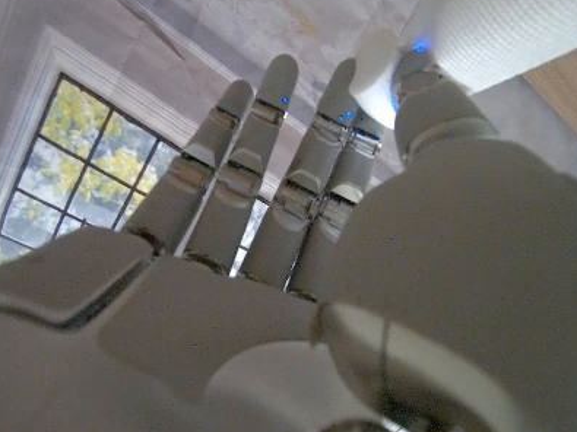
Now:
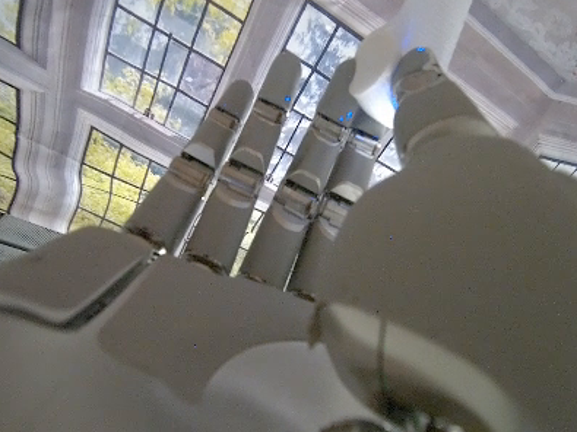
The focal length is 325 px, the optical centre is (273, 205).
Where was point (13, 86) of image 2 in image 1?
out of view
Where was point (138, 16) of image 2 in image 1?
[42, 201]
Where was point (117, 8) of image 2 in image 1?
[16, 191]
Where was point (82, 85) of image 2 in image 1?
out of view
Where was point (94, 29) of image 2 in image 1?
out of view
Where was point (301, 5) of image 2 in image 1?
hidden
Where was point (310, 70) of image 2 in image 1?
hidden
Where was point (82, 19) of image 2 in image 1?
out of view
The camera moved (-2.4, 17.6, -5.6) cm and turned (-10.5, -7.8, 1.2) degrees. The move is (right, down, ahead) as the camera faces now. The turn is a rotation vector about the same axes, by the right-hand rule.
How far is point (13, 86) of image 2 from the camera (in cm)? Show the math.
In image 1: out of view, so can't triangulate
Estimated depth ≈ 52.7 cm
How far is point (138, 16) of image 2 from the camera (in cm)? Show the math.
In image 1: (42, 201)
Lens distortion: small, but non-square pixels can throw off triangulation
Estimated depth ≈ 46.0 cm
